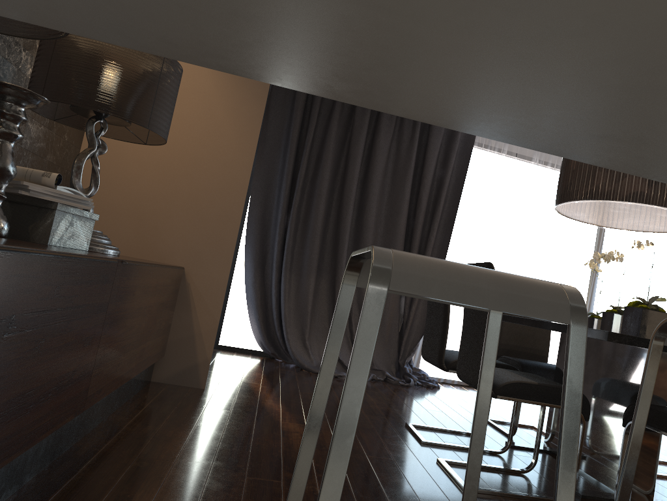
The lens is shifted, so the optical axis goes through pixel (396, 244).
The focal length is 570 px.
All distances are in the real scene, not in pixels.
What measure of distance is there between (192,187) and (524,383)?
7.37ft

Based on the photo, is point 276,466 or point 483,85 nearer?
point 483,85

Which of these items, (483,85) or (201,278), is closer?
(483,85)

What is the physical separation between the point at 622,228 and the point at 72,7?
344 centimetres

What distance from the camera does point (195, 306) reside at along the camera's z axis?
342 centimetres

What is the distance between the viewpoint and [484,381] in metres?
1.20

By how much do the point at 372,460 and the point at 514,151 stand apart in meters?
4.21

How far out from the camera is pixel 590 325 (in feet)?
10.8

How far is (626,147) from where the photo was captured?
0.70m

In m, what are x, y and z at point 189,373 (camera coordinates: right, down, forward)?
(-1.23, 0.76, 3.39)

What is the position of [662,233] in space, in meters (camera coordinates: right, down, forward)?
(1.60, -0.07, 3.45)

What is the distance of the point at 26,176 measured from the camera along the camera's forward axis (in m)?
2.08

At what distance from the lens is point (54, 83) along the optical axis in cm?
235

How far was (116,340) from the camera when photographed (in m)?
2.20

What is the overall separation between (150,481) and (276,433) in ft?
2.95

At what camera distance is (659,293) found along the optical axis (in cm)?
655

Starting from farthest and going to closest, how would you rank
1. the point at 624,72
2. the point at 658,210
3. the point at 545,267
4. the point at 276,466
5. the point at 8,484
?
the point at 545,267 → the point at 658,210 → the point at 276,466 → the point at 8,484 → the point at 624,72

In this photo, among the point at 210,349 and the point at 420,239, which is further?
the point at 420,239

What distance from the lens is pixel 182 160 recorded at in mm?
3454

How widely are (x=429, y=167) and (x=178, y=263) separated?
2798 millimetres

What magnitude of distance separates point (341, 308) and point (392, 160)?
4481 mm

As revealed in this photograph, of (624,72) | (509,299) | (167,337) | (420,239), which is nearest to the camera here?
(624,72)

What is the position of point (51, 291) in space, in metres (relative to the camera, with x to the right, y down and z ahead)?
(-0.88, 0.12, 1.47)
